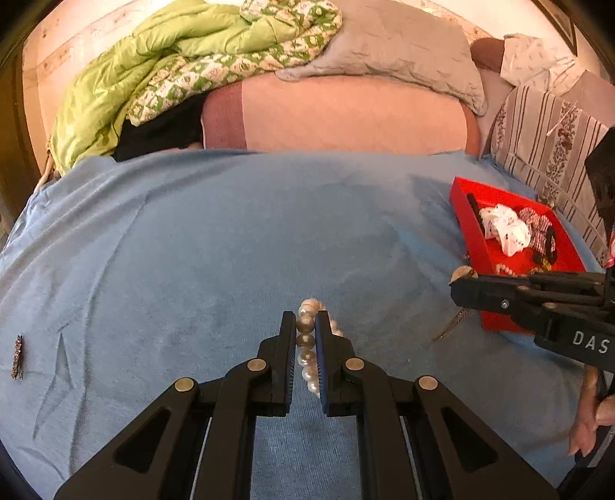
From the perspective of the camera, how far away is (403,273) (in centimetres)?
22.4

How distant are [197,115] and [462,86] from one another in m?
0.746

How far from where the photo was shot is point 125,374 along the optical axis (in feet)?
0.420

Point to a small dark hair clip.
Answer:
(17, 357)

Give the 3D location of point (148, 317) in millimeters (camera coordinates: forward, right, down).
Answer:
(170, -138, 54)

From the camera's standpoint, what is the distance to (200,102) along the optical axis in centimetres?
41.7

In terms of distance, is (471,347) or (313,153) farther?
(313,153)

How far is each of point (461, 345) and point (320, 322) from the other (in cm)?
15.0

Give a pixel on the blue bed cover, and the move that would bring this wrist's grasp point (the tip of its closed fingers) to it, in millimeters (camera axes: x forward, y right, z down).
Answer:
(192,245), offset (108, -124, -46)

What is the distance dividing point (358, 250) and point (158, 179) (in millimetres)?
350

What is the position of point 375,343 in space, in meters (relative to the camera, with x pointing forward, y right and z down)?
(0.170, 0.055, 0.068)

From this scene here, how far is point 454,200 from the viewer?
29.7 centimetres

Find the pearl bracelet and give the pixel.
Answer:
(308, 346)

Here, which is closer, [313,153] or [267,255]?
[267,255]

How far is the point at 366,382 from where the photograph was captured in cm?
6.8

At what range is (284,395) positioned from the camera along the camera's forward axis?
68mm

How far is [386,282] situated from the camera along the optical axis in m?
0.214

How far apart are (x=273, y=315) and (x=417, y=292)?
135 millimetres

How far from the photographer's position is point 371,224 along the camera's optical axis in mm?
277

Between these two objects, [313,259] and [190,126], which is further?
[190,126]
